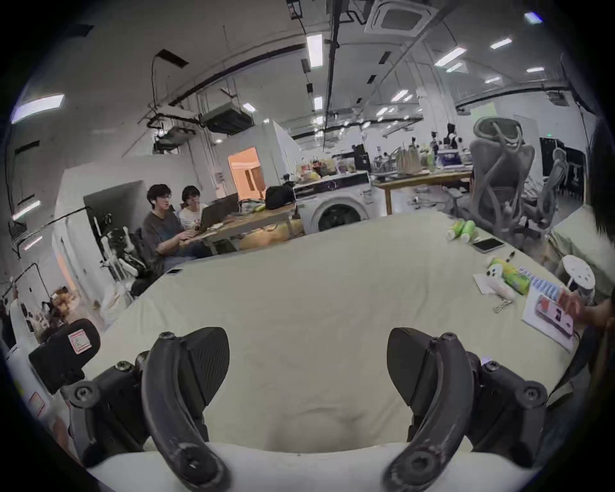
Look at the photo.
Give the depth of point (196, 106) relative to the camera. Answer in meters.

3.88m

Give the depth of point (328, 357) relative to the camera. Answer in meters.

0.34m

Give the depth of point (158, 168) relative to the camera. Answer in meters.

3.91m

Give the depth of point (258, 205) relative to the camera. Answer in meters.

1.45m

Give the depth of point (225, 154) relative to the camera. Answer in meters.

5.51m

